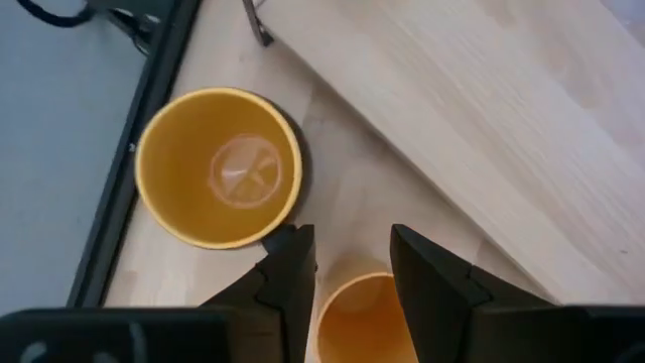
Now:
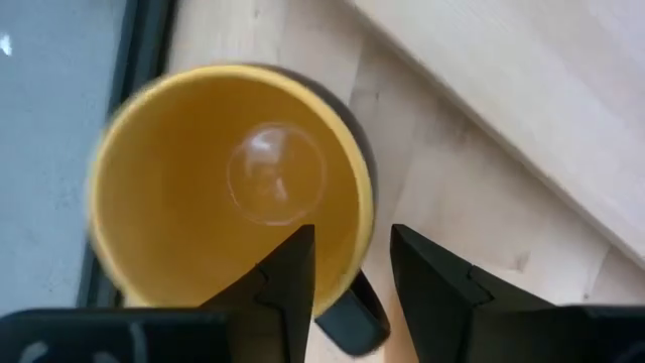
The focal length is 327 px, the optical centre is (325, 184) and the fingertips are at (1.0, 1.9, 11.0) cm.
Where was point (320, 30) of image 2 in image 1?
[284, 74]
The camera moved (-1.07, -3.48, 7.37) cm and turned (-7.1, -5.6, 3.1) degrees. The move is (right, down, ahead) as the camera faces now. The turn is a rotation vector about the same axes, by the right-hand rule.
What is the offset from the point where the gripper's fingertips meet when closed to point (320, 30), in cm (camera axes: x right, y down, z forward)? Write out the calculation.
Match in image 1: (284, 74)
Lens distortion: small, but there's too little parallax to triangulate reliably
Depth by eye ≈ 18.7 cm
Right of the camera = (x - centre x) × depth / focal length = (320 - 325) × 18.7 / 327 = -0.3 cm
Down from the camera = (y - centre y) × depth / focal length = (30 - 184) × 18.7 / 327 = -8.8 cm
Offset = (right, down, depth) - fingertips = (-0.3, -8.8, 18.7) - (1.0, 1.9, 11.0) = (-1.3, -10.7, 7.7) cm
Between the fingers? no
